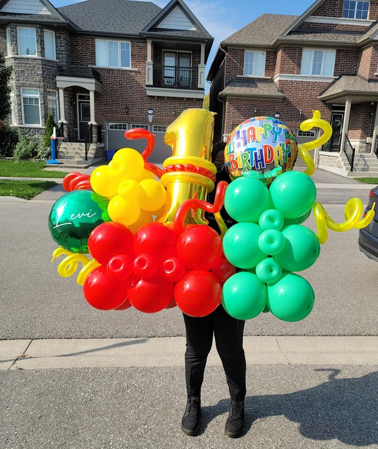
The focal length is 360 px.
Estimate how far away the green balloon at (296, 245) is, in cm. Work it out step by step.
Endpoints: (294, 224), (294, 272)
Actual size ≈ 21.7 cm
Size in the image = 272 − 224 = 48 px
Depth = focal length × actual size ÷ size in the image = 360 × 21.7 ÷ 48 = 162.8 cm
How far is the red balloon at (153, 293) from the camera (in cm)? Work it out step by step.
Endpoints: (127, 293), (173, 293)
Actual size ≈ 21.6 cm
Size in the image = 173 − 127 = 46 px
Depth = focal length × actual size ÷ size in the image = 360 × 21.6 ÷ 46 = 169.0 cm
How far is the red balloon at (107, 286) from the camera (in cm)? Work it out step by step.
Endpoints: (88, 275), (122, 305)
Actual size ≈ 21.9 cm
Size in the image = √((122 − 88)² + (305 − 275)²) = 45 px
Depth = focal length × actual size ÷ size in the image = 360 × 21.9 ÷ 45 = 175.2 cm
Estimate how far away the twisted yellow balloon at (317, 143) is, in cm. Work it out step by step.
Endpoints: (328, 122), (304, 173)
Actual size ≈ 30.0 cm
Size in the image = √((328 − 304)² + (173 − 122)²) = 56 px
Depth = focal length × actual size ÷ size in the image = 360 × 30.0 ÷ 56 = 192.9 cm
